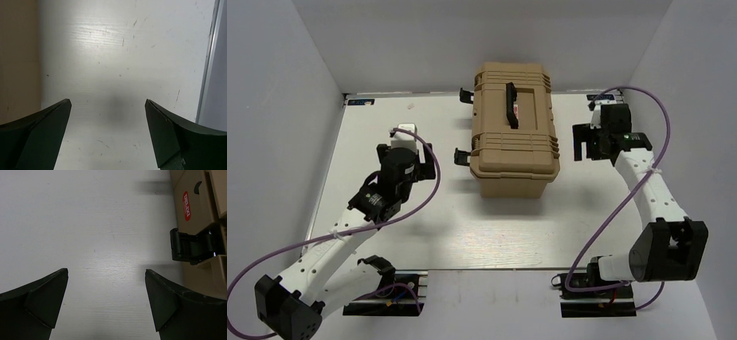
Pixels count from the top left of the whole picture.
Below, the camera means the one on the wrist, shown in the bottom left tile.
forward distance from the jaw tips along the approach axis to the case @ (193, 205) - 190 millimeters
side shift to align with the case @ (193, 205) - Right by 180 millimeters
